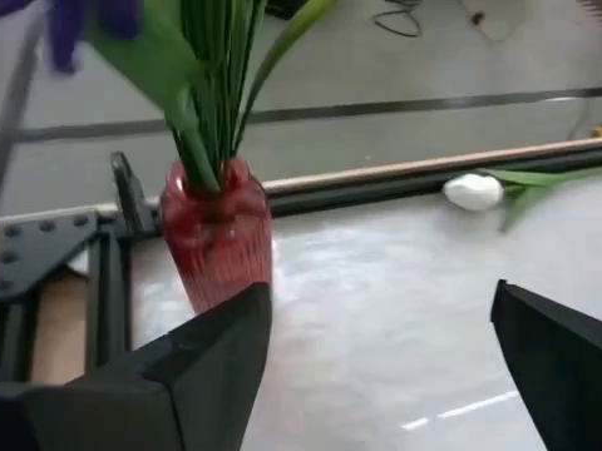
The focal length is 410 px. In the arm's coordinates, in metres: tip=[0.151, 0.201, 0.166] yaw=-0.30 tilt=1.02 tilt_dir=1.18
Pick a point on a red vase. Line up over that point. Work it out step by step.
Red vase: pixel (215, 223)
Where the gripper would land: (325, 435)
Offset right in the image ≈ -0.062 m
Offset up in the image ≈ 0.059 m
Image right, in the arm's axes = (cos(yaw), sin(yaw)) = (cos(-0.30), sin(-0.30)) = (0.955, -0.296)
Image up, in the arm's axes = (-sin(yaw), cos(yaw)) = (0.296, 0.955)
Move = offset right × image right + offset up × image up = -0.062 × (0.955, -0.296) + 0.059 × (0.296, 0.955) = (-0.042, 0.075) m
New position = tip + move = (0.151, 0.201) + (-0.042, 0.075) = (0.109, 0.276) m
Length of the move = √((-0.042)² + 0.075²) = 0.086 m
Already lined up (within 0.02 m)? 0.086 ≥ 0.02, so no
